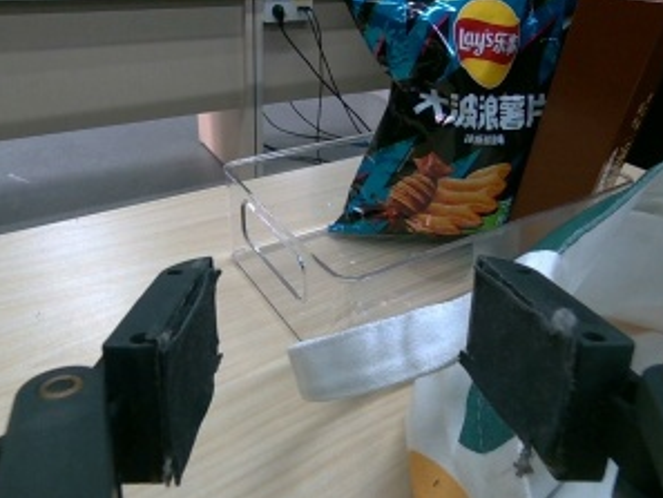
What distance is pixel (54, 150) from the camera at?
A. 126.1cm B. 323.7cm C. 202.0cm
C. 202.0cm
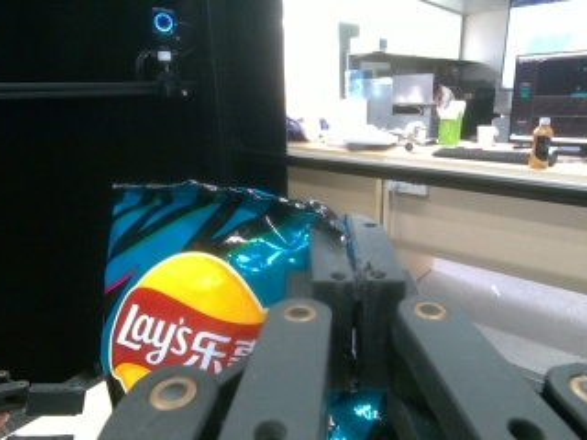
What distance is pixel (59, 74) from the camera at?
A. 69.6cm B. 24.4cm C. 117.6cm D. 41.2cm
C. 117.6cm
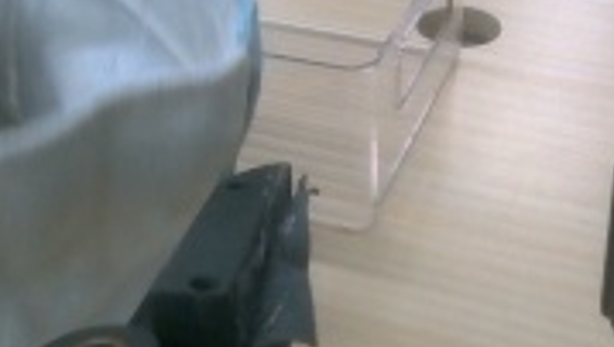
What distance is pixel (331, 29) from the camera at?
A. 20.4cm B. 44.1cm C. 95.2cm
B. 44.1cm
